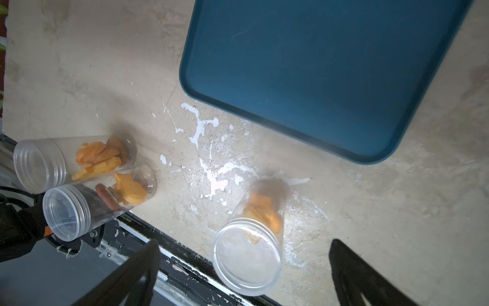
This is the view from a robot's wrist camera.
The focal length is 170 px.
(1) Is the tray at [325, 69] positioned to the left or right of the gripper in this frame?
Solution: right
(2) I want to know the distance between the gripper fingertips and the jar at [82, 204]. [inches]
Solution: about 9.0 inches
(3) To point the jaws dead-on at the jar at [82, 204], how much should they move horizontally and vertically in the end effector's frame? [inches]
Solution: 7.8 inches left, then 2.3 inches down
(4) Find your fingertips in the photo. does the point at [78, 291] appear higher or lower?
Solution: lower
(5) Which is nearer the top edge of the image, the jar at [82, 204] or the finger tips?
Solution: the jar at [82, 204]
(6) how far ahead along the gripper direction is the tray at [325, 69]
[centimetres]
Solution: about 18.0 centimetres
